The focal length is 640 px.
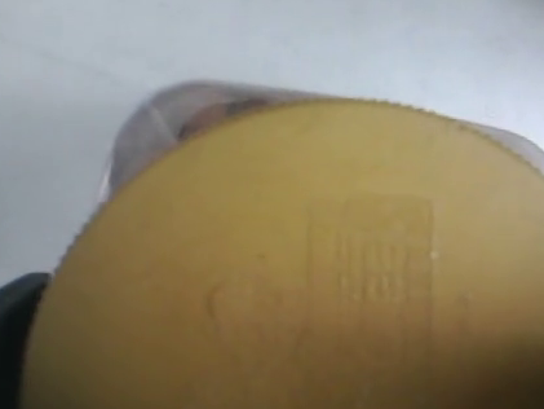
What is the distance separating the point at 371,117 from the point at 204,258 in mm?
27

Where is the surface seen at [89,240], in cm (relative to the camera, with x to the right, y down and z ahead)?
(-2.2, 0.4, 8.1)

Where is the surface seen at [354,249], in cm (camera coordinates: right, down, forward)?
(1.0, 0.6, 8.0)

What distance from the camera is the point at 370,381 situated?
8.0cm

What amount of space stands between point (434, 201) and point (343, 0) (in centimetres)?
18.8

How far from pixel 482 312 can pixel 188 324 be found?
0.122 ft

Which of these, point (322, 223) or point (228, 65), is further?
point (228, 65)

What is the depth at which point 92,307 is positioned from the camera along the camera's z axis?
0.081m

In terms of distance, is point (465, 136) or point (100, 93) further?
point (100, 93)

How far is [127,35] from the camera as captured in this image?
249 mm

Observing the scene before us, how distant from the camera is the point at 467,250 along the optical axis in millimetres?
80

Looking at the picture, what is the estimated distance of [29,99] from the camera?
250 millimetres

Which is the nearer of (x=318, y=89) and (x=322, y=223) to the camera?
(x=322, y=223)

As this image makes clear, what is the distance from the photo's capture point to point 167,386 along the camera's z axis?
3.18 inches

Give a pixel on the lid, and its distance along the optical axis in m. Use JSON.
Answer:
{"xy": [331, 320], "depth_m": 0.080}

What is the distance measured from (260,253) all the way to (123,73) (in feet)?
0.617

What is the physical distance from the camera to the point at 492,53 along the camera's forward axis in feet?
0.828

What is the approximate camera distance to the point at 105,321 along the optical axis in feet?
0.265
